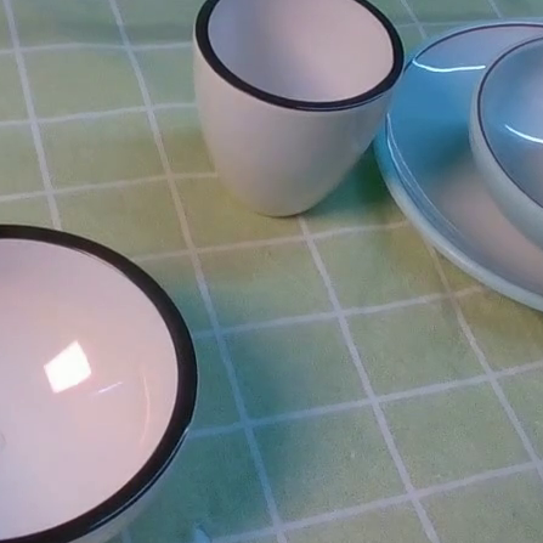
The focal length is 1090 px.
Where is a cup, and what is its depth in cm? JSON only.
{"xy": [298, 51], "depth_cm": 43.6}
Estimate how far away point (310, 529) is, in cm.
36.2
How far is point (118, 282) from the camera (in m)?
0.35
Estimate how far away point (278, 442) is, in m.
0.38
